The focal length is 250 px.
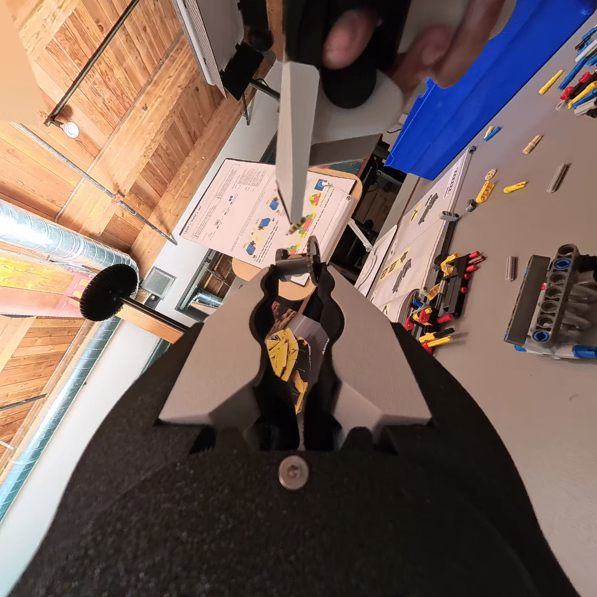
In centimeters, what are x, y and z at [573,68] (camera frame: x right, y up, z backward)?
(26.3, 22.1, -24.0)

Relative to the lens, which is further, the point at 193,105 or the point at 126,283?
the point at 193,105

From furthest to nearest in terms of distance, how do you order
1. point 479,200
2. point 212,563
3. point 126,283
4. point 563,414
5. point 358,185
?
point 126,283 → point 358,185 → point 479,200 → point 563,414 → point 212,563

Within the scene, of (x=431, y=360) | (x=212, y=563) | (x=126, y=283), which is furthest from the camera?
(x=126, y=283)

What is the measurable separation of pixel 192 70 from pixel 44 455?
17.362 feet

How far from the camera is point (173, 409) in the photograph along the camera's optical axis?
65mm

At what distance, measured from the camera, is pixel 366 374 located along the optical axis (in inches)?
2.95

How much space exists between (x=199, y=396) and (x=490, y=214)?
1.045ft

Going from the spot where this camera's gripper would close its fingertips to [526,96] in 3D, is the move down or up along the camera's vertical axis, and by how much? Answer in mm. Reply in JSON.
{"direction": "up", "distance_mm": 235}

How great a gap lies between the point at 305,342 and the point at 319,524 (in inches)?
18.85

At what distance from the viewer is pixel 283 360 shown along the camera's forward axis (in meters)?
0.499

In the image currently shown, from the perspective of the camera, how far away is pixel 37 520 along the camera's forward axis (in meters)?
3.390

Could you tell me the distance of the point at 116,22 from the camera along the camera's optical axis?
230.2cm

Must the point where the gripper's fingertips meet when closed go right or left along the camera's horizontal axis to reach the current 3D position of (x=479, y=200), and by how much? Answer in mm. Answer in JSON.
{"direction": "right", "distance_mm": 206}

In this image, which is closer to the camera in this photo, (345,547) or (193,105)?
(345,547)

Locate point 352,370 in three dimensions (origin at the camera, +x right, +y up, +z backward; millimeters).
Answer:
(16, -22, -76)

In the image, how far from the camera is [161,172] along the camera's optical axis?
3.734 meters

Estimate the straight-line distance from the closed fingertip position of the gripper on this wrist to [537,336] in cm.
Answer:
12.6

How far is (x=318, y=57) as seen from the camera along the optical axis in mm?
102

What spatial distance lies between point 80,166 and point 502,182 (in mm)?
3655

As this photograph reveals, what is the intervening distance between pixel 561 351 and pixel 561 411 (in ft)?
0.096

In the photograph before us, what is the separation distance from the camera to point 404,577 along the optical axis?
0.125 feet

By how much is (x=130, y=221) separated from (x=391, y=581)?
4476 mm

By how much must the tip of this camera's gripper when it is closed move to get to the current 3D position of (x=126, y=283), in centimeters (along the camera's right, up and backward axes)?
(-115.9, 8.7, -153.8)

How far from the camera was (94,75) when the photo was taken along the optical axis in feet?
7.693

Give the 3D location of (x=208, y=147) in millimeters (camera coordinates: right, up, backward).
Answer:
(-1483, 2492, -4126)

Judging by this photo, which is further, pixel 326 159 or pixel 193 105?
pixel 193 105
